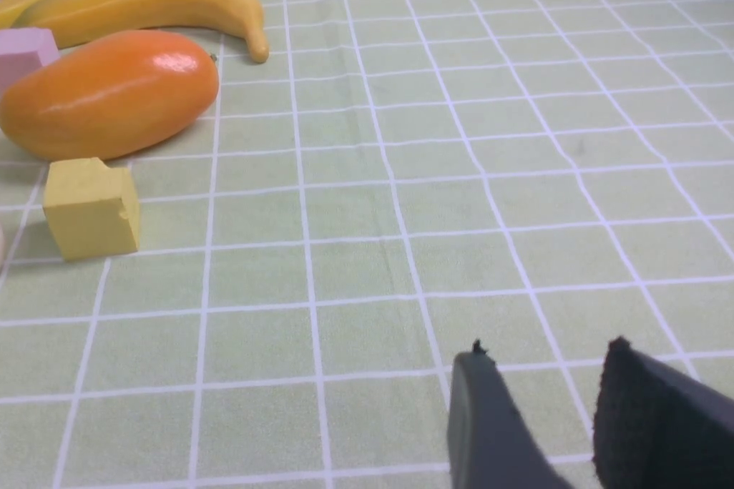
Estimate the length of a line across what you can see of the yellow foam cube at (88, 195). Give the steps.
True span ~ 4.7 cm
Endpoints: (84, 159), (97, 256)
Span in pixels = sqrt((97 - 84)**2 + (256 - 159)**2) = 98 px
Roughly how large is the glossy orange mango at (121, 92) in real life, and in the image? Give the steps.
True span ~ 12.1 cm
Endpoints: (8, 137), (211, 58)
Span in pixels = sqrt((211 - 8)**2 + (137 - 58)**2) = 218 px
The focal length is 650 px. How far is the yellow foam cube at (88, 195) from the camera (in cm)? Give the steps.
Depth = focal length * true span / span in pixels = 650 * 4.7 / 98 = 31.2 cm
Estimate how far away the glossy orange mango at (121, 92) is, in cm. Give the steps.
Depth = focal length * true span / span in pixels = 650 * 12.1 / 218 = 36.1 cm
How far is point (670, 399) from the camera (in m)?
0.09
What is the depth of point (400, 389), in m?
0.26
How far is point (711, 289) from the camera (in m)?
0.28
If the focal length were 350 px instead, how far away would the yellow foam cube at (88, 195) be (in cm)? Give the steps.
Depth = focal length * true span / span in pixels = 350 * 4.7 / 98 = 16.8 cm
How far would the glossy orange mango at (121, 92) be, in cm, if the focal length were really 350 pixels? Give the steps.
Depth = focal length * true span / span in pixels = 350 * 12.1 / 218 = 19.4 cm
